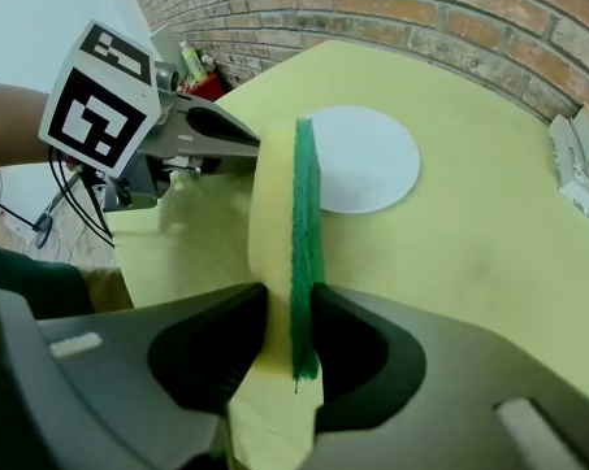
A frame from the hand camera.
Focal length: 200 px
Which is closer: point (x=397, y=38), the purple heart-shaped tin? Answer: Can't see any purple heart-shaped tin
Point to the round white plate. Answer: (x=366, y=157)
